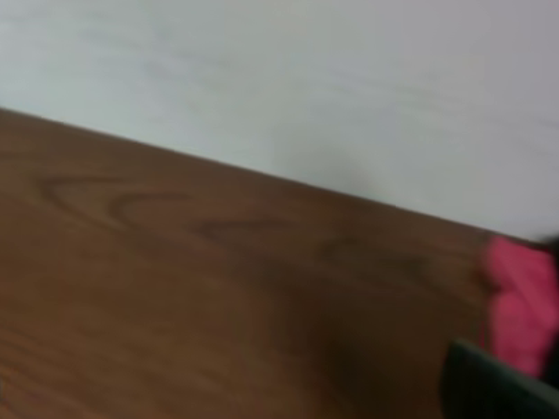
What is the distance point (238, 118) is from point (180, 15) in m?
0.127

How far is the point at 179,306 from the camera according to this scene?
1.426 ft

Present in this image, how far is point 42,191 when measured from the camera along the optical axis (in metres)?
0.494

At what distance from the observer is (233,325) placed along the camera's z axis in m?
0.432

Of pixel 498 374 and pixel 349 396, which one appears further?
pixel 349 396

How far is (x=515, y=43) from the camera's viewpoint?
0.399 meters

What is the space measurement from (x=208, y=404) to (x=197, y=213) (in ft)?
0.696

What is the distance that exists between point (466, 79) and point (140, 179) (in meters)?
0.359

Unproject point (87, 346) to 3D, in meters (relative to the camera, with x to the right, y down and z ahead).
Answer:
(-0.177, 0.127, 0.393)

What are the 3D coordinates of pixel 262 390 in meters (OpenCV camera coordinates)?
(-0.016, 0.161, 0.398)

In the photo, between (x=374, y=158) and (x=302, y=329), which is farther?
(x=374, y=158)

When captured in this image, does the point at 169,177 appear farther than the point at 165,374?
Yes

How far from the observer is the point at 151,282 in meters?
0.446

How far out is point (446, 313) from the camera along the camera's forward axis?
48.2 centimetres

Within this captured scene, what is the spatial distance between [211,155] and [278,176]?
3.50 inches

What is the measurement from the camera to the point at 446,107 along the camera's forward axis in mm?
455

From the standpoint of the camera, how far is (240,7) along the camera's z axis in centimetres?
41.3
